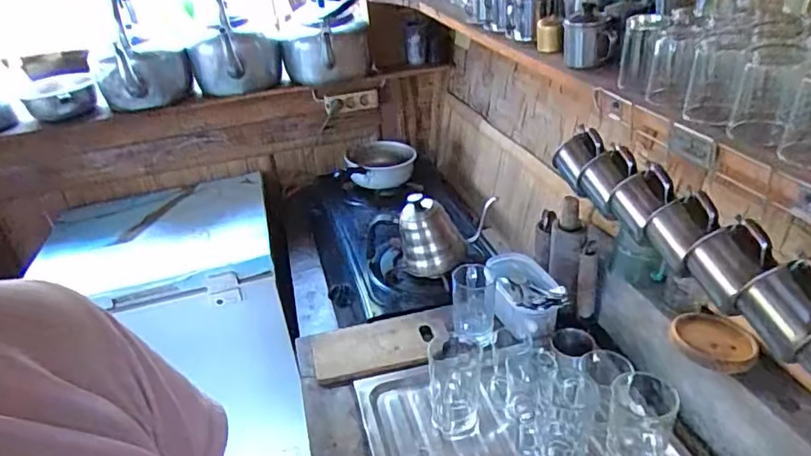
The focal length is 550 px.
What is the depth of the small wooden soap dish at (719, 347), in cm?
72.0
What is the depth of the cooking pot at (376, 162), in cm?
140.4
